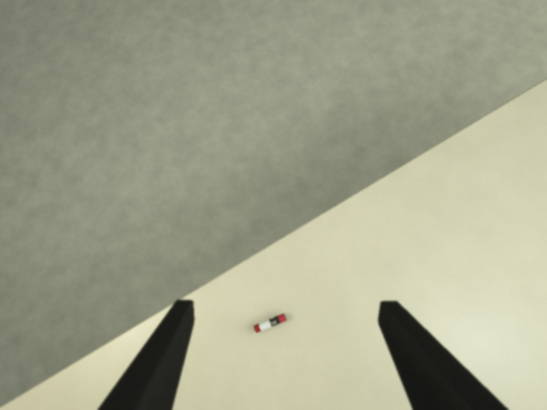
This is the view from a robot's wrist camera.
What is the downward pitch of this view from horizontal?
73 deg
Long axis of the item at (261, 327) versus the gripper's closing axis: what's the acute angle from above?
22 deg
